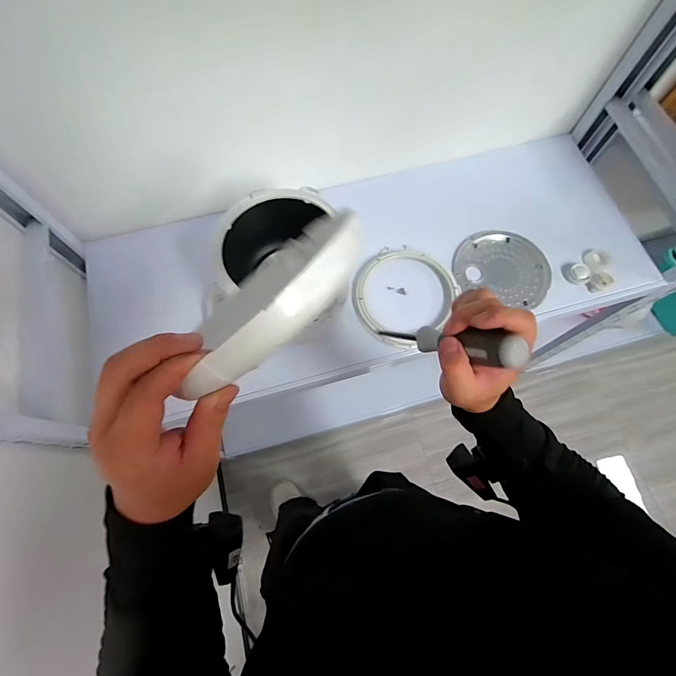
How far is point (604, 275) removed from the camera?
2.398 feet

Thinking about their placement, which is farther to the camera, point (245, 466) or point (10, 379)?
point (245, 466)

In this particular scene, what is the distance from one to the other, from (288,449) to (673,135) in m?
1.52

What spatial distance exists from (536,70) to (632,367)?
1.44 metres

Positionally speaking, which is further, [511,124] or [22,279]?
[511,124]

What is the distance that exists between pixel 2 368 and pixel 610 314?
123.7 cm

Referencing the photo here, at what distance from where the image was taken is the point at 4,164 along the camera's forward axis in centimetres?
56.3

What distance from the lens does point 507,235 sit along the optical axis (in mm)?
767

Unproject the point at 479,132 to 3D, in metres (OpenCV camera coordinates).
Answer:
(0.360, -0.523, 0.948)

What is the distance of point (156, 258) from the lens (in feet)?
2.55

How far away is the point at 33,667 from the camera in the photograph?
422 millimetres

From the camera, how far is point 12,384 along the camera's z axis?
0.53 meters

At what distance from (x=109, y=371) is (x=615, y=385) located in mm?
2139

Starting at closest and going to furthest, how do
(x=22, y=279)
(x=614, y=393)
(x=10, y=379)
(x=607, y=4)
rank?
(x=10, y=379), (x=22, y=279), (x=607, y=4), (x=614, y=393)

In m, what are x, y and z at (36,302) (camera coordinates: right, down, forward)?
(-0.501, -0.059, 0.618)

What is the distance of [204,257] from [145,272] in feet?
0.40

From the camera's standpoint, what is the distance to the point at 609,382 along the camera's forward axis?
1.78 meters

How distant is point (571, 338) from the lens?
3.722ft

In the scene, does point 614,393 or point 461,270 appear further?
point 614,393

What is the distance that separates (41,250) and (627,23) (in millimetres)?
1133

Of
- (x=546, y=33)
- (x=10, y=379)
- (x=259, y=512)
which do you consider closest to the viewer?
(x=10, y=379)

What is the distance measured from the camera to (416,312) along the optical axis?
731 millimetres

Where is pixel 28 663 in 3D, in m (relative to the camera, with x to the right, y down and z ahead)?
(-0.349, 0.367, 0.420)
